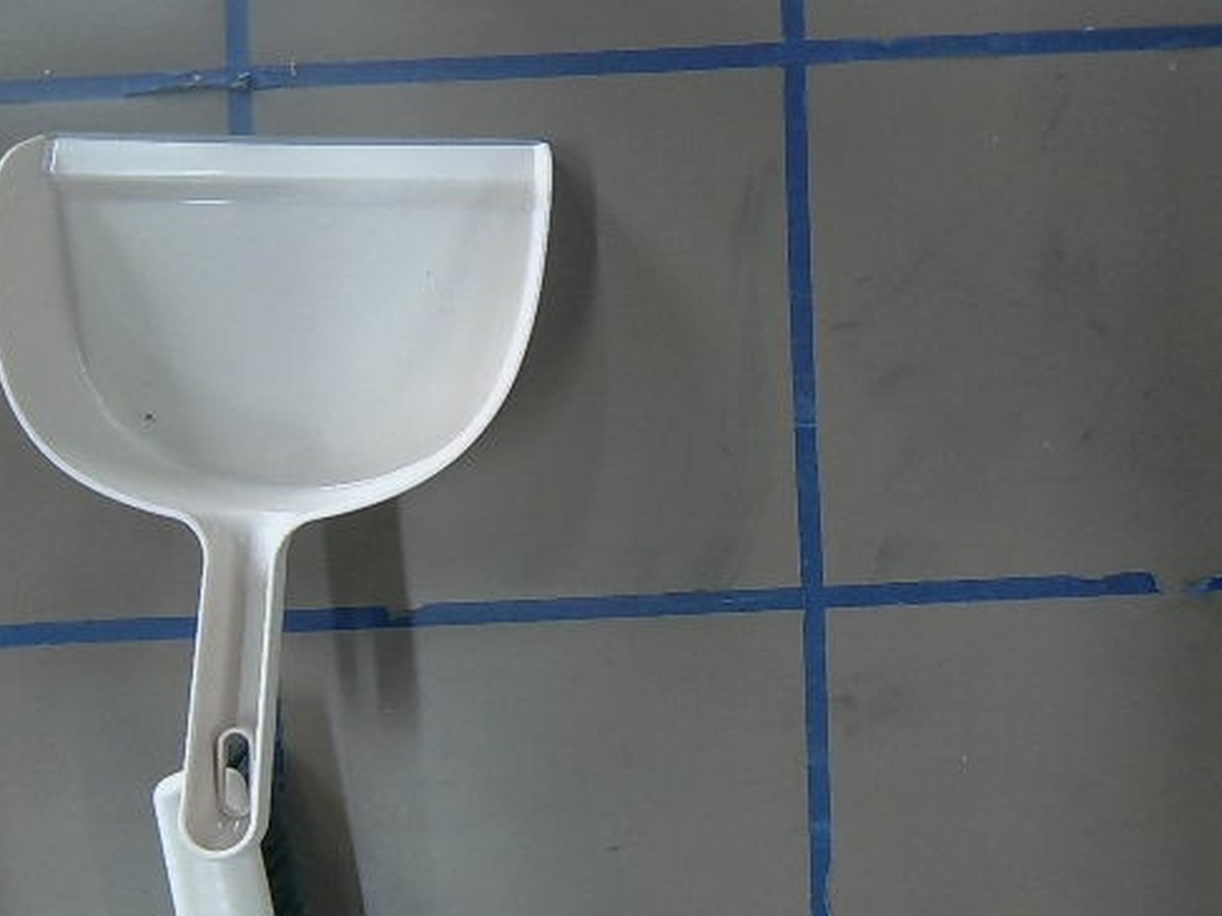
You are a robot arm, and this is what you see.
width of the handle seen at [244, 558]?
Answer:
I'd estimate 3.3 centimetres.
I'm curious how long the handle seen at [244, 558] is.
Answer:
My estimate is 12.5 centimetres.
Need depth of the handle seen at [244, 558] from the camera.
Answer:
That's 45.1 centimetres.
